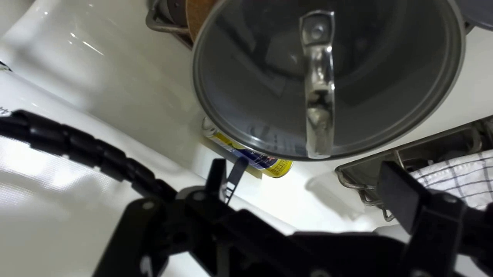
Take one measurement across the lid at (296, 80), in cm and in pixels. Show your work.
Actual span ~ 16.5 cm
Edges: (193, 80), (456, 80)
Span in the image = 456 - 193 = 263 px
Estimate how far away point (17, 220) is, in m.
0.213
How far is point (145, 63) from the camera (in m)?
0.327
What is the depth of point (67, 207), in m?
0.234
